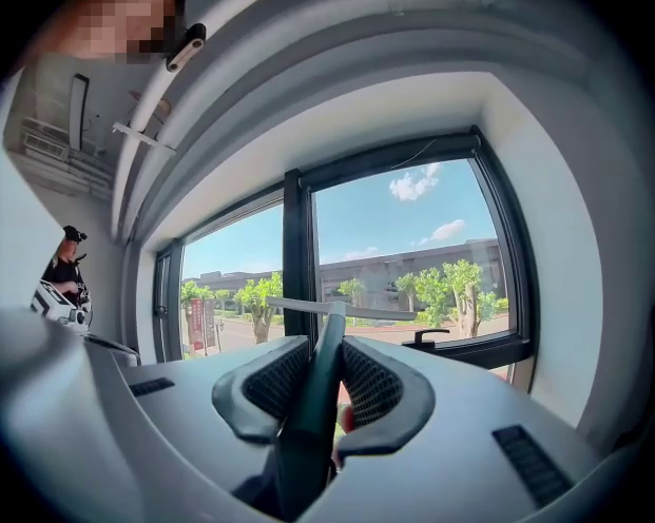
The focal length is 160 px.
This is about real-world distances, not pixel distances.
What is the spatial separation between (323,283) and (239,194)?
2.531 ft

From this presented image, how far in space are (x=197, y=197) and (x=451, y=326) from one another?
4.966 ft

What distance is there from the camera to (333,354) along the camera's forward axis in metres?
0.103

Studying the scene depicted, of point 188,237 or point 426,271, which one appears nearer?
point 426,271

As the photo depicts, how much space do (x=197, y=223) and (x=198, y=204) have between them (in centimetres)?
36.4

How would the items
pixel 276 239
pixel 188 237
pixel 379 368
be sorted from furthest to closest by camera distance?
pixel 188 237 → pixel 276 239 → pixel 379 368

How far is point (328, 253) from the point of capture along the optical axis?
0.717 meters

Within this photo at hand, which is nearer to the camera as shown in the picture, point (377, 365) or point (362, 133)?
point (377, 365)

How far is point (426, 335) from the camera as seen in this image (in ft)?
1.671

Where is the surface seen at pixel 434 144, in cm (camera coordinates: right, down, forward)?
(43.8, -47.4, 49.1)

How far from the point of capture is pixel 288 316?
0.638 m

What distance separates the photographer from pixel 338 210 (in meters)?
0.721

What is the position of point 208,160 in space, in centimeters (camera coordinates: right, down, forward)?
(-67.7, -57.0, 68.3)

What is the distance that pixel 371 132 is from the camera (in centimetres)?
54.6

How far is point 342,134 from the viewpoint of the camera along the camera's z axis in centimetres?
55.5

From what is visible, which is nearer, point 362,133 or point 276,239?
point 362,133

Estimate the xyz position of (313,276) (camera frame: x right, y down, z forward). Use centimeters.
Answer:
(-5.9, 6.6, 67.9)

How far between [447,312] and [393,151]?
679mm

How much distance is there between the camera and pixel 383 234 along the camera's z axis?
0.634 m

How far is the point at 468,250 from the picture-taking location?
49.6 centimetres

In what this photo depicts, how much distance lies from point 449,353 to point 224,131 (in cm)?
145.1

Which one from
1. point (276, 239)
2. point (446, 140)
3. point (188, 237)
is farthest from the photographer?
point (188, 237)

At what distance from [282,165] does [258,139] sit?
0.609 ft
